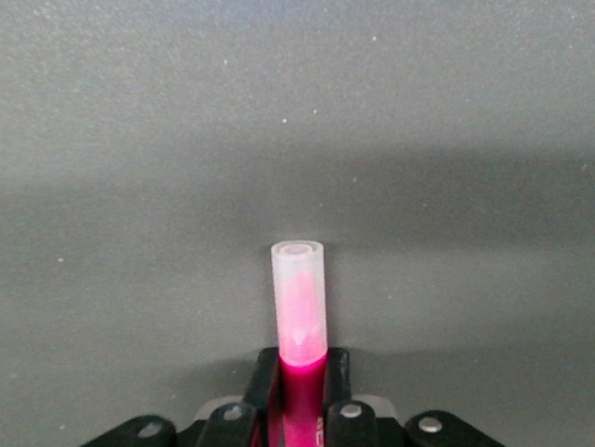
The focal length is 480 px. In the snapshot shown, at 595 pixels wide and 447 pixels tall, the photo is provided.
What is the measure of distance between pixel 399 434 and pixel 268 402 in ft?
0.120

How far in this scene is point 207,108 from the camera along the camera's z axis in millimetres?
133

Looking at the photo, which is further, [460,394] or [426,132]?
[460,394]

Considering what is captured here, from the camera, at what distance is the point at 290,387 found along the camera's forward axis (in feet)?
0.482

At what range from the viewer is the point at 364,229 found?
141 mm

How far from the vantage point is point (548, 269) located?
142 mm

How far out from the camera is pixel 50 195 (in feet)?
0.464

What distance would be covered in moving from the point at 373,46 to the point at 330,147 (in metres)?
0.030

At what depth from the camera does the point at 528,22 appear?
0.406 feet

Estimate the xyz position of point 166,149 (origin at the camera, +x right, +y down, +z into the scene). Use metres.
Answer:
(-0.037, -0.021, 0.137)

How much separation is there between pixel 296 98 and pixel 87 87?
0.057 m

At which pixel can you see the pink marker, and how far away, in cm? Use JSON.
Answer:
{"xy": [301, 310], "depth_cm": 13.9}

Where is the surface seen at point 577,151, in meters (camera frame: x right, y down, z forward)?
(0.082, -0.021, 0.132)

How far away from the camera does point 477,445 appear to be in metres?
0.100

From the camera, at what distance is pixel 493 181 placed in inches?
5.34
